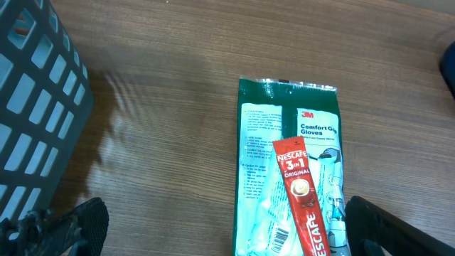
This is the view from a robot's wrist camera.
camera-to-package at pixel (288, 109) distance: 29 cm.
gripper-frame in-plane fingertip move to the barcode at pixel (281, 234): Right 5 cm and down 12 cm.
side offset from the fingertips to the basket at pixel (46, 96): Left 14 cm.
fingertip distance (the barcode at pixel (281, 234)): 15 cm.
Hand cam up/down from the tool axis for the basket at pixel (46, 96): Up.
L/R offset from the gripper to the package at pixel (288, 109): Right 8 cm.
